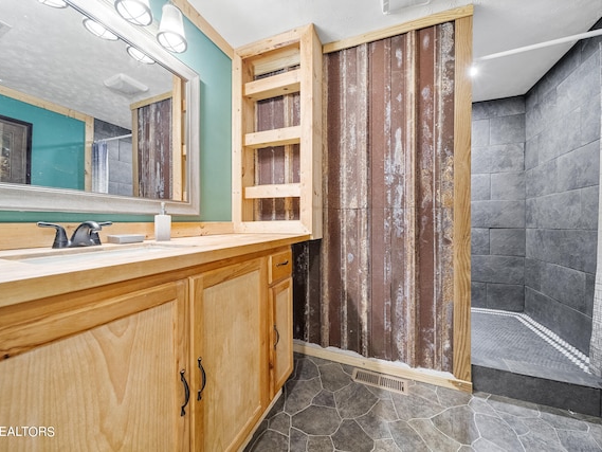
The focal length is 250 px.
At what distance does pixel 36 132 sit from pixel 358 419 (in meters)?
1.96

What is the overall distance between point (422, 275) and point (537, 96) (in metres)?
2.27

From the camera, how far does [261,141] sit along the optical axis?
190cm

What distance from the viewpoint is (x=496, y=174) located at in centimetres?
274

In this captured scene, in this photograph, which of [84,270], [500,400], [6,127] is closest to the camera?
[84,270]

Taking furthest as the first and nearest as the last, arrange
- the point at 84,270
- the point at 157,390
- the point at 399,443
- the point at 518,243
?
1. the point at 518,243
2. the point at 399,443
3. the point at 157,390
4. the point at 84,270

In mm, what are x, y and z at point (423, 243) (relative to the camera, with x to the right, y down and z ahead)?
(833, 121, 1718)

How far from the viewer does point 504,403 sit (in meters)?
1.48

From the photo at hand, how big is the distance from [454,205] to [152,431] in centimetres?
182

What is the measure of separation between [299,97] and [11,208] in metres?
1.74

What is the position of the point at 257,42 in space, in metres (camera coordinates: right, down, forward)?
(-0.33, -1.40, 1.91)

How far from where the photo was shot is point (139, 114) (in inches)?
50.8

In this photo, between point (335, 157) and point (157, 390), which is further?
point (335, 157)

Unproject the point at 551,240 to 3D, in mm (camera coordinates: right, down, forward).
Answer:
(2188, 128, 2224)

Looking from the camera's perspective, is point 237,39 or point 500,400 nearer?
point 500,400

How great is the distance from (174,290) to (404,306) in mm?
1528

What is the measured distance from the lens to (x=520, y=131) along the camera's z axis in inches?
105

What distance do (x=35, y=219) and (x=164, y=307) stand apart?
2.26 feet

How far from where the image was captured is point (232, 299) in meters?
1.00

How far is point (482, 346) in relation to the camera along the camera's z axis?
6.30 feet

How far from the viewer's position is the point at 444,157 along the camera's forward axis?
1.65m

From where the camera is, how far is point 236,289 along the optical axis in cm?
102

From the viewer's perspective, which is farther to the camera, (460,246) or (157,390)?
(460,246)
